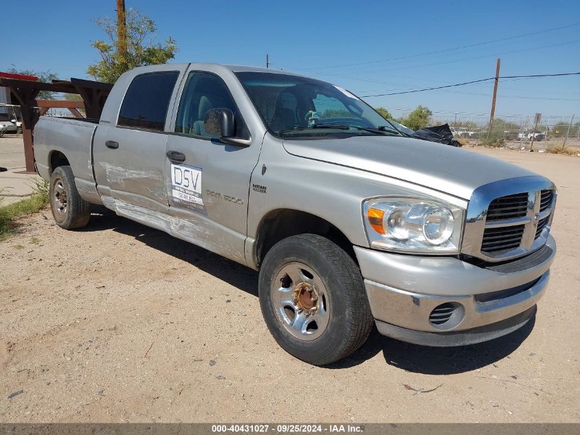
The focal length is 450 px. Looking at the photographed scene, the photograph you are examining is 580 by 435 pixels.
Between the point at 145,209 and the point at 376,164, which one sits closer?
the point at 376,164

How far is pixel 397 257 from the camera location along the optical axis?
2.42 meters

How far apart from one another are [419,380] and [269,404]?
1.00 m

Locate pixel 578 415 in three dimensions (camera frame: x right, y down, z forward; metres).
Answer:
(1.65, 1.13, 2.56)

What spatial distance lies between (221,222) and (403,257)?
1576 mm

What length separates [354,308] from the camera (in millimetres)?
2619

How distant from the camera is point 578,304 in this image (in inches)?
159

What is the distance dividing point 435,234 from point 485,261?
0.36m

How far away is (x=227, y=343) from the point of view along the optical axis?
10.6ft

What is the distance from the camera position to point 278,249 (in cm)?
300

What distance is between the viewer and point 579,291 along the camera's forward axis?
14.3 ft

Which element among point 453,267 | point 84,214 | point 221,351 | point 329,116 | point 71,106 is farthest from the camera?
point 71,106

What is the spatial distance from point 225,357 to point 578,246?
5.03 meters

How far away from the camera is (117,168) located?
14.8ft

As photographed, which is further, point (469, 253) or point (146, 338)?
point (146, 338)

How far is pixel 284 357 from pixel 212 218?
122 cm

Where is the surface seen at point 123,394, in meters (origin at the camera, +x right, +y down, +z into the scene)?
(-0.97, 1.03, 2.61)

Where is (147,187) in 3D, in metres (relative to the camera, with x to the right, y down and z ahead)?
(-1.33, -0.28, 4.17)

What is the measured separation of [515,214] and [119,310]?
2999mm

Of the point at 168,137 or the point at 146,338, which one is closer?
the point at 146,338

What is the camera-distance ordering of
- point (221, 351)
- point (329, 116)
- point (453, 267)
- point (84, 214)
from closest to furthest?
point (453, 267)
point (221, 351)
point (329, 116)
point (84, 214)

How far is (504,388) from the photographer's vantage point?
281 centimetres

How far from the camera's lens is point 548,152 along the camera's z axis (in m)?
27.9
